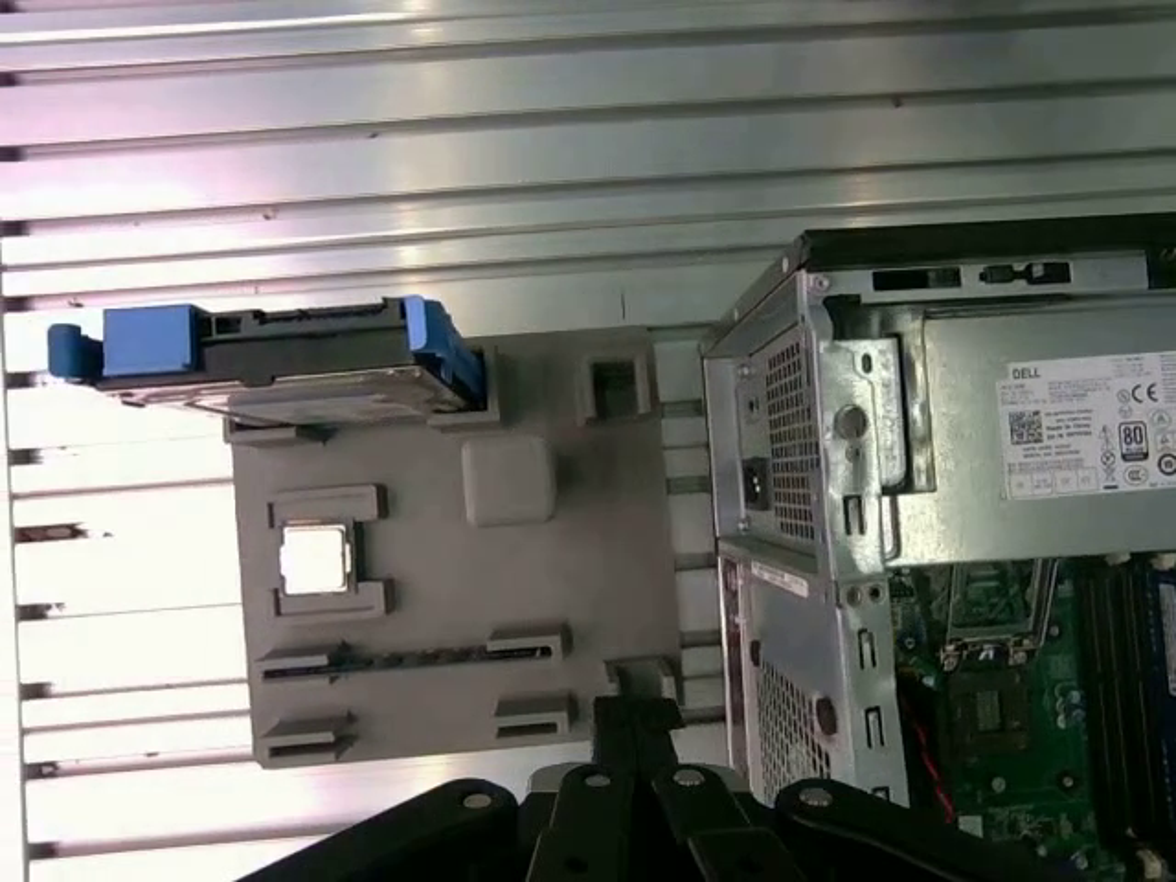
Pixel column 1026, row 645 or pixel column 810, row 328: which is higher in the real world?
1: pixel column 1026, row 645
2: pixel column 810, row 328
2
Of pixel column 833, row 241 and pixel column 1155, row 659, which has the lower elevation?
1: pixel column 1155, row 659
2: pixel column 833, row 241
1
